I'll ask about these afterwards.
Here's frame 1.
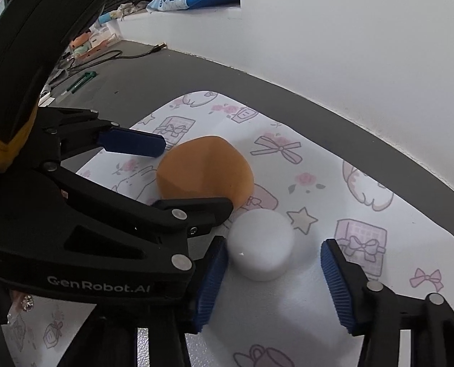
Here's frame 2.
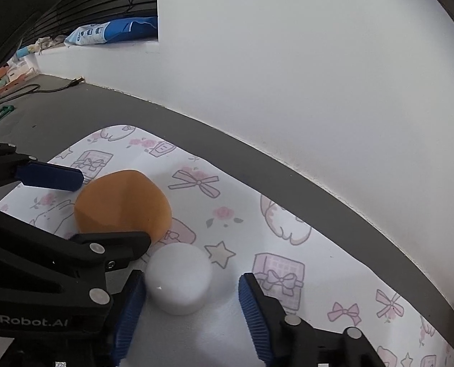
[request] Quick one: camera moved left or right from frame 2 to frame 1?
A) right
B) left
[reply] B)
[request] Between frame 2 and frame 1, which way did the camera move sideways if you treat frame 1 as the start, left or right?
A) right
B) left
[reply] A)
